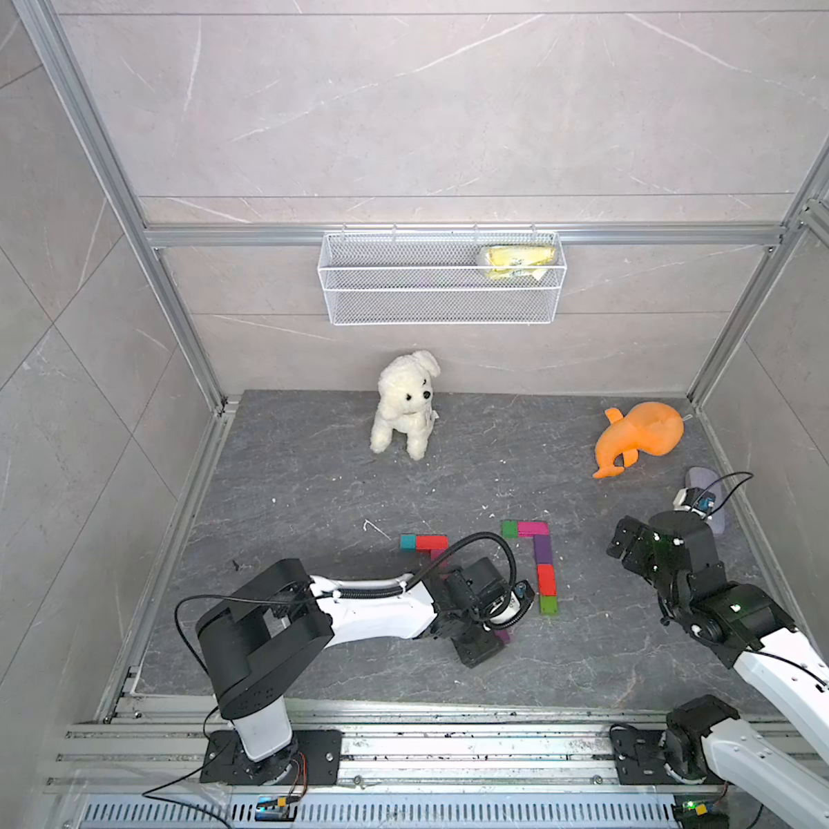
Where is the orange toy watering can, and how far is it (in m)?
(655, 428), 1.074 m
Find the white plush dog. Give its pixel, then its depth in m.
(405, 395), 0.985 m
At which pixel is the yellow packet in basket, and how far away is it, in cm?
(506, 261), 86.6 cm
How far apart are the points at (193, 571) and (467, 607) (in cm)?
57.0
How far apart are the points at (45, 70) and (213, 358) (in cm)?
56.8
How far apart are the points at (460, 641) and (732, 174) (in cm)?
91.0
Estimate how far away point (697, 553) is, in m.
0.576
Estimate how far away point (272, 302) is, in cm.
106.8
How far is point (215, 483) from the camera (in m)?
1.085
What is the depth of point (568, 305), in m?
1.054
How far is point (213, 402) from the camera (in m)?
1.245
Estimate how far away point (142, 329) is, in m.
0.974
